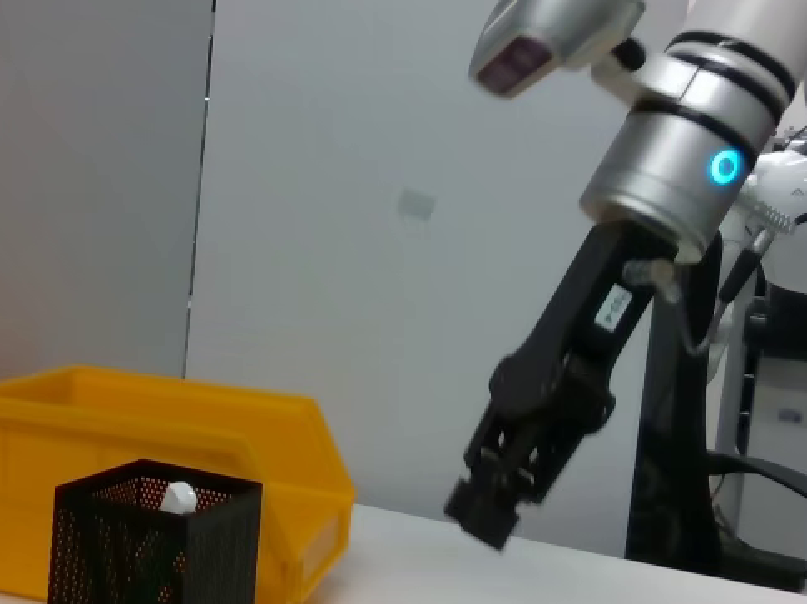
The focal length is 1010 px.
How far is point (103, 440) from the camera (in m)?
0.568
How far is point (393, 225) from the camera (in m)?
0.880
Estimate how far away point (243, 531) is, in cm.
47.3
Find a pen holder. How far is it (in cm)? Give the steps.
Position in the image: (152, 584)
Endpoints: (50, 573), (254, 587)
Apparent span = √((254 - 50)² + (587 - 573)²) = 204 px
Real span ≈ 9.5 cm
Distance = focal length × real span / apparent span = 1010 × 9.5 / 204 = 47.0 cm
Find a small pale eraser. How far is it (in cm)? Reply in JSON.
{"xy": [182, 500], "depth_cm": 43.1}
